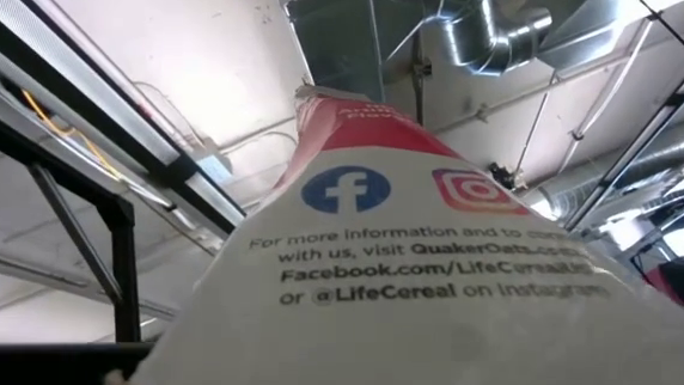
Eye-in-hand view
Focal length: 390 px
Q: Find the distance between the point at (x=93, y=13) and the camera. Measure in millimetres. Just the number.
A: 1616
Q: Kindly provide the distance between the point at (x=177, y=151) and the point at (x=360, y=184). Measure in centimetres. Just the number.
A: 156.7
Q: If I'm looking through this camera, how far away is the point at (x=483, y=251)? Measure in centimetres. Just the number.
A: 6.9
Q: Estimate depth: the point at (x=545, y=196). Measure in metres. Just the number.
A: 3.652
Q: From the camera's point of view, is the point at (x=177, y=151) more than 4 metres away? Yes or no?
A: no
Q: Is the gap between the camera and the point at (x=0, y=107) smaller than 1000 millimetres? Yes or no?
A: no
